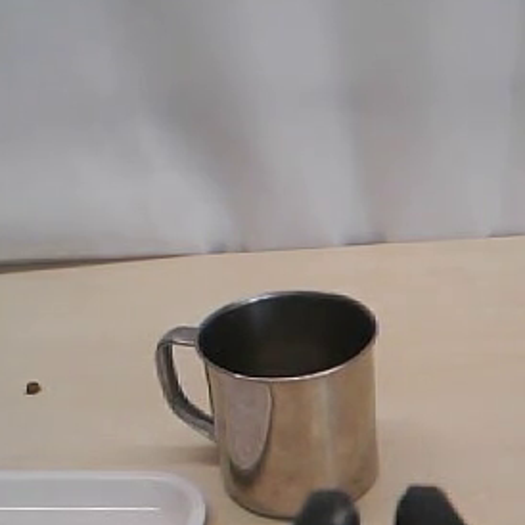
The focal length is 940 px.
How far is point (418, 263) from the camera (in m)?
0.678
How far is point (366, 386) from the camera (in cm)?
42.4
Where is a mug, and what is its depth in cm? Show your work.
Pixel: (288, 357)
Endpoints: (266, 294), (266, 514)
Span in pixels = 514 - 294 = 220 px
Real span ~ 10.5 cm
Depth = focal length * real span / span in pixels = 940 * 10.5 / 220 = 44.9 cm
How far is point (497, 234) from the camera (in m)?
0.707
